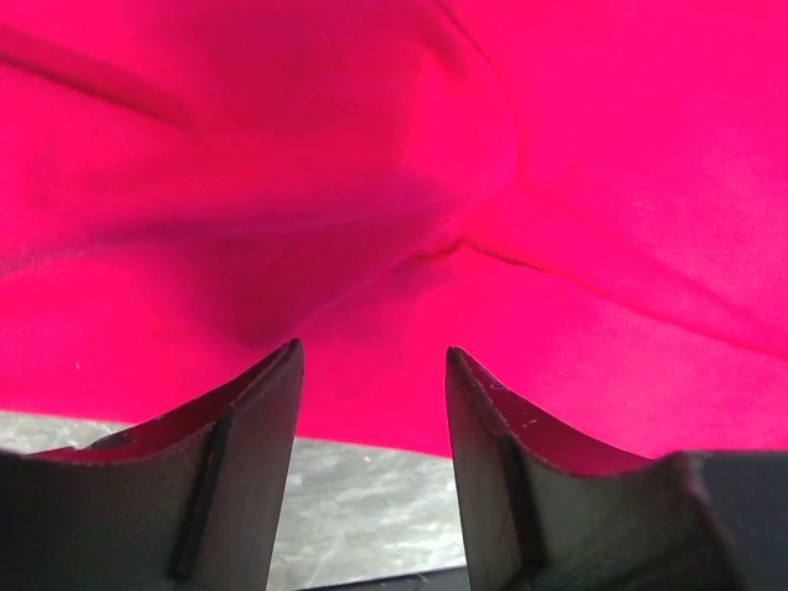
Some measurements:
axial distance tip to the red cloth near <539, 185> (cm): 6.0
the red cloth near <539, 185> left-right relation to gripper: right
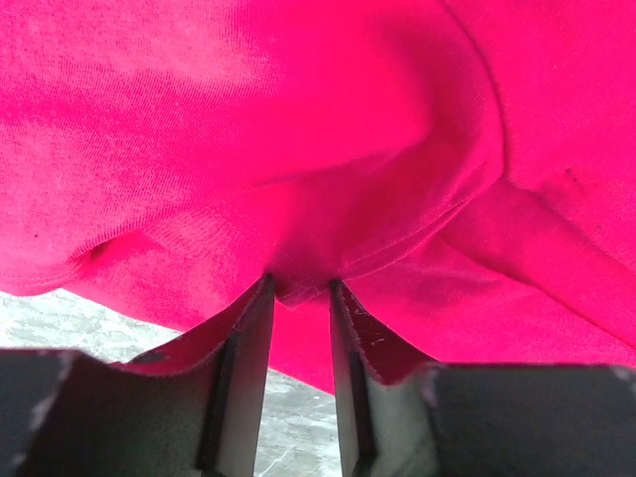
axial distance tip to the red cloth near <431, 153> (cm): 0.8
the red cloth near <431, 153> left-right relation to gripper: right
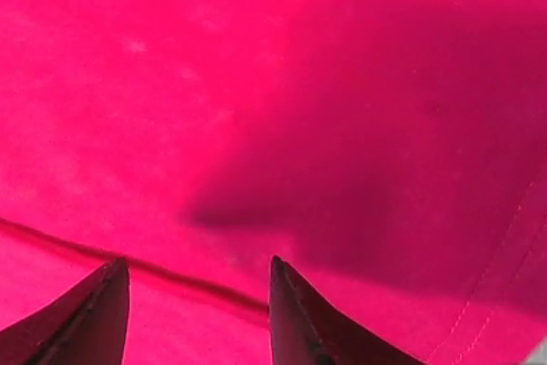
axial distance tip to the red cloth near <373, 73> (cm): 1.2
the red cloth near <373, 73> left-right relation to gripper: right
